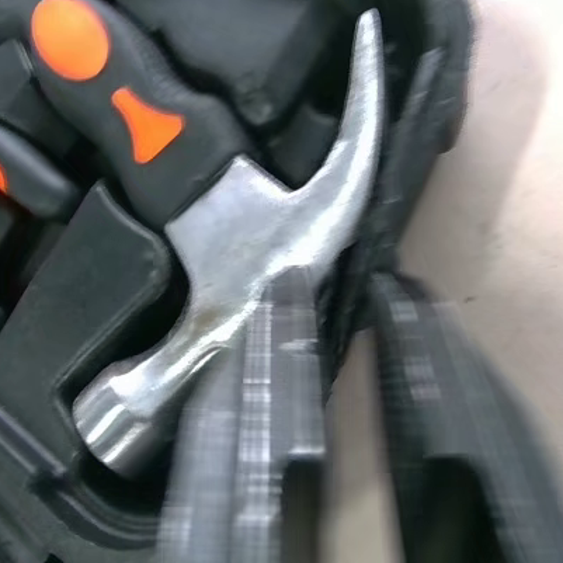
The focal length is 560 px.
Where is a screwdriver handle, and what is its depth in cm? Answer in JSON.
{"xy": [167, 138], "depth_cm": 10.9}
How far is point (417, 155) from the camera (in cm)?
9.3
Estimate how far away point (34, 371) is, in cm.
11.1
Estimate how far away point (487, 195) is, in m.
0.106
